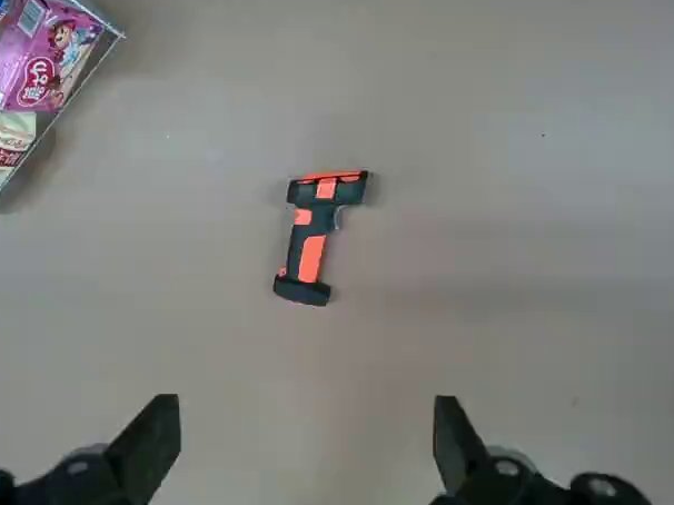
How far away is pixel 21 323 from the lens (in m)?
0.643

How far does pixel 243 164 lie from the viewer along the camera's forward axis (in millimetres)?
599

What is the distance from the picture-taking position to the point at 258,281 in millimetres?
625

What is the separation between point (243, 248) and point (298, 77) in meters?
0.246

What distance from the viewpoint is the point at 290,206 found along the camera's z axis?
0.606 metres

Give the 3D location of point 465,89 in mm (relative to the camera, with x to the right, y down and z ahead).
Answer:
(169, -215, 574)

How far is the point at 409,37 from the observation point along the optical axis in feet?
1.860

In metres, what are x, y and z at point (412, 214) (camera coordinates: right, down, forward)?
(0.104, -0.053, 0.602)

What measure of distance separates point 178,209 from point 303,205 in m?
0.185

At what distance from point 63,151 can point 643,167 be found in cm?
79.7

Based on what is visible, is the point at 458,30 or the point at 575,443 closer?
the point at 458,30

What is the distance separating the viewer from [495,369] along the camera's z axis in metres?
0.632

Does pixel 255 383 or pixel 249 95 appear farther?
pixel 255 383

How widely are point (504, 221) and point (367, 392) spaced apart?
0.316 metres

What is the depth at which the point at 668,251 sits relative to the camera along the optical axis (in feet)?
1.959

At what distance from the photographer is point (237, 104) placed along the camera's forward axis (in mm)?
586

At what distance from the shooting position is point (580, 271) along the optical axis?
0.605m

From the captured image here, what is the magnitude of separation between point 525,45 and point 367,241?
32.8cm

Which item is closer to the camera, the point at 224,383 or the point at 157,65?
the point at 157,65

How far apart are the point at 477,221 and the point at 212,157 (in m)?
0.377

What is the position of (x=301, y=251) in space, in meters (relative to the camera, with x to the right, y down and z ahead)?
(-0.048, -0.001, 0.589)
